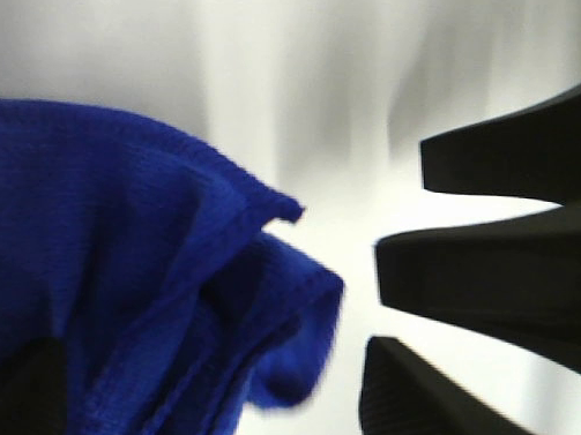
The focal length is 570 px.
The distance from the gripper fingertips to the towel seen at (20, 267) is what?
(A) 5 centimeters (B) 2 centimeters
(A) 5 centimeters
